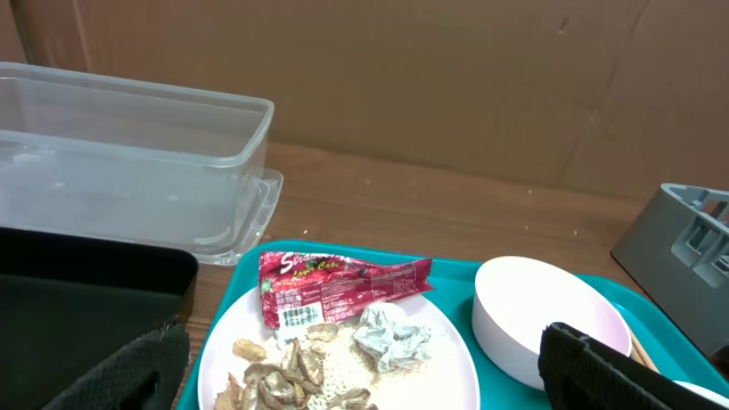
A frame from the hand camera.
Of the white bowl at 532,295 and the red snack wrapper at 320,286, the camera is closer to the red snack wrapper.
End to end, the red snack wrapper at 320,286 spans about 13.5 centimetres.
The true width of the red snack wrapper at 320,286 is 4.7 centimetres.
